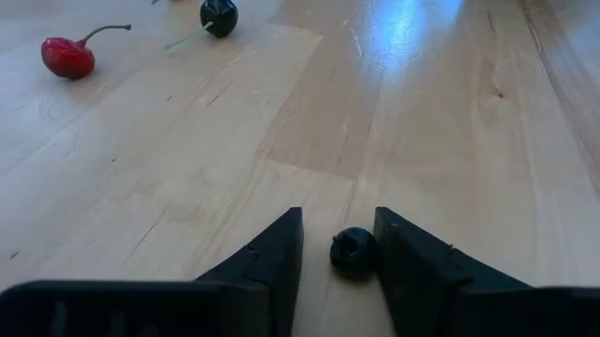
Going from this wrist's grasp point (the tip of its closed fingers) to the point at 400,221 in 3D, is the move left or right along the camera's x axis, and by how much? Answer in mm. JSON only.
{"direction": "right", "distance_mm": 19}

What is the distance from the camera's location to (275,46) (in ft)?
0.65

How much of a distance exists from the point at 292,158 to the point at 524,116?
0.418 ft

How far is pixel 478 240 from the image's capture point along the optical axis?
10.9 cm

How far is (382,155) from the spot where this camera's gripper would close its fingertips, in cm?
4.6

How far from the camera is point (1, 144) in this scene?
13.3cm

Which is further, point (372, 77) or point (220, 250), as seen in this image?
point (372, 77)

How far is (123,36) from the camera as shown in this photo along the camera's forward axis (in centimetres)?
19.8

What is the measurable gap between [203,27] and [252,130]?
0.10m

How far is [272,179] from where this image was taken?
12.5cm

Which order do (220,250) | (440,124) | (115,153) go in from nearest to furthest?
1. (220,250)
2. (115,153)
3. (440,124)

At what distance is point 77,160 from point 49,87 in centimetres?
6.5

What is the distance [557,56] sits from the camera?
0.20m

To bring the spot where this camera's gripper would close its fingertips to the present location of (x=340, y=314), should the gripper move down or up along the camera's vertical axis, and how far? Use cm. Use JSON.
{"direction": "down", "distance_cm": 2.5}

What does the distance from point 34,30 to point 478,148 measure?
11.03 inches

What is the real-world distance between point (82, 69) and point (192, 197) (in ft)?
0.36

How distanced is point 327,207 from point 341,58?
11.4 cm

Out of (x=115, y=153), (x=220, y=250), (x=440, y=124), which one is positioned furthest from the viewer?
(x=440, y=124)

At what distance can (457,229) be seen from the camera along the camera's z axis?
112 mm

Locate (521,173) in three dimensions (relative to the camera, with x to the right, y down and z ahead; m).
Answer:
(0.096, 0.001, 0.132)

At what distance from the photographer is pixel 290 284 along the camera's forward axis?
0.08 m

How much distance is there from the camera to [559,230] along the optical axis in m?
0.11

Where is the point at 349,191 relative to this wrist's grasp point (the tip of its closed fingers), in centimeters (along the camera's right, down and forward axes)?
(0.9, -1.1, 1.4)

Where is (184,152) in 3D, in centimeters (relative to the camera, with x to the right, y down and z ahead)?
(-5.2, -0.8, 13.3)

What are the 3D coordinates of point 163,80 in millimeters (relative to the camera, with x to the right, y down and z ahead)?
(-78, -51, 169)

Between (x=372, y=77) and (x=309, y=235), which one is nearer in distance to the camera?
(x=309, y=235)

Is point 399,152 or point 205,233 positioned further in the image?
point 399,152
